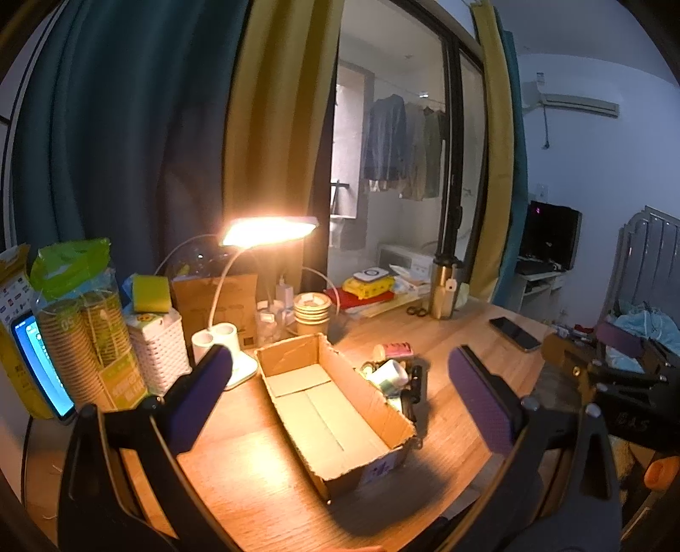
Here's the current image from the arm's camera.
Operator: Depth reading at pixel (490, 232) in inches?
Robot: 46.3 inches
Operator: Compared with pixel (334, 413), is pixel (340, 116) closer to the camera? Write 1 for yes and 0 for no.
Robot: 0
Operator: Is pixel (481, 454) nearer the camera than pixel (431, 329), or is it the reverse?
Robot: Pixel (481, 454)
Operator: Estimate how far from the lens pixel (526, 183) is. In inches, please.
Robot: 40.7 inches
